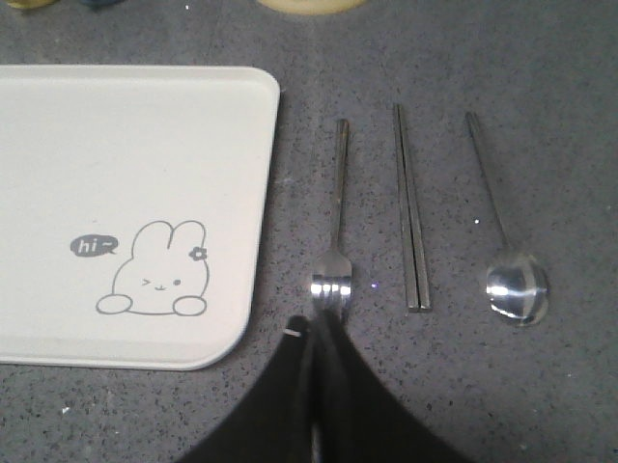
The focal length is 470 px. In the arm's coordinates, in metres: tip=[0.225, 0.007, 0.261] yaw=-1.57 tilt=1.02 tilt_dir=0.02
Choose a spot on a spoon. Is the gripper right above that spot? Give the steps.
Spoon: at (516, 285)
Going straight down, the gripper lands: below the image
Offset right in the image ≈ 0.117 m
Offset up in the image ≈ 0.101 m
Image right, in the arm's axes = (cos(yaw), sin(yaw)) = (cos(-1.57), sin(-1.57)) = (0.001, -1.000)
Image up, in the arm's axes = (-sin(yaw), cos(yaw)) = (1.000, 0.001)
Move = offset right × image right + offset up × image up = 0.117 × (0.001, -1.000) + 0.101 × (1.000, 0.001) = (0.101, -0.117) m
Target = tip + move = (0.225, 0.007) + (0.101, -0.117) = (0.326, -0.110) m
Distance to move = √(0.101² + (-0.117)²) = 0.155 m
Lined up (within 0.02 m)? 0.155 ≥ 0.02, so no
